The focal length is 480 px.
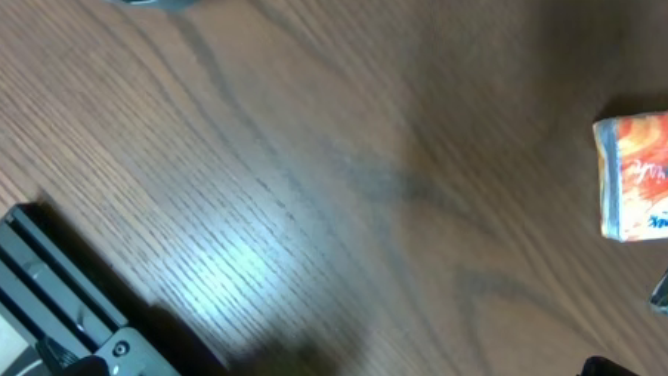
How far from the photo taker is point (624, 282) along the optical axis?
30.3 centimetres

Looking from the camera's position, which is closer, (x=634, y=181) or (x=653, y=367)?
(x=634, y=181)

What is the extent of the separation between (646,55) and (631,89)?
0.023m

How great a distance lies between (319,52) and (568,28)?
0.515 feet

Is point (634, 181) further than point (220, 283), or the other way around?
point (220, 283)

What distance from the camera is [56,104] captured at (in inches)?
12.69

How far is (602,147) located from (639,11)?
0.091 meters

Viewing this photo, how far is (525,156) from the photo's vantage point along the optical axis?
306mm

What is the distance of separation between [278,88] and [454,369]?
0.217 m

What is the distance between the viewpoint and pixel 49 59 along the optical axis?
32.2cm

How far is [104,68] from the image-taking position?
320mm

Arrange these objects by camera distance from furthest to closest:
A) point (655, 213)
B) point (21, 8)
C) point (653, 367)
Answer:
1. point (21, 8)
2. point (653, 367)
3. point (655, 213)

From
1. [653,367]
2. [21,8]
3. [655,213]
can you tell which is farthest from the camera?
[21,8]

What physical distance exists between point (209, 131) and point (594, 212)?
0.835ft

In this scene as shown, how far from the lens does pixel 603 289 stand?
304 millimetres

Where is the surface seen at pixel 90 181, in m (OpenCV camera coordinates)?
(-0.162, -0.004, 0.322)

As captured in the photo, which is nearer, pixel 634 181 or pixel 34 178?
pixel 634 181

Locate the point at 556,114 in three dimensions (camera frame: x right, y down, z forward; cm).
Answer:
(14.1, -4.6, 30.5)

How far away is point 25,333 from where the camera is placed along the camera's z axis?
0.998 ft

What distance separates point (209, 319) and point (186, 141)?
119 millimetres

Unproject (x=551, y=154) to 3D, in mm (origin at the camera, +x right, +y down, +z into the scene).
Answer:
(139, -21, 306)

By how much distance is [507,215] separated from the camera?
307mm

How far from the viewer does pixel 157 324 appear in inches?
12.58
